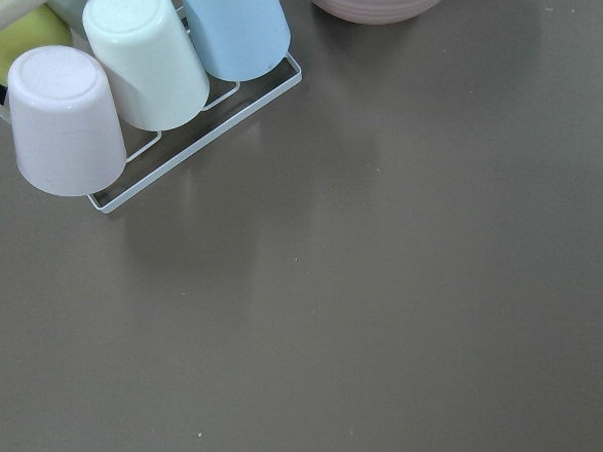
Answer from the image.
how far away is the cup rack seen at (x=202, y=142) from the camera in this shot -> Depth: 17.4 inches.
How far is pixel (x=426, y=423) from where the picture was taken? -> 15.1 inches.
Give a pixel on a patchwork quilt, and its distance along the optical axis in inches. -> This photo doesn't show any patchwork quilt.
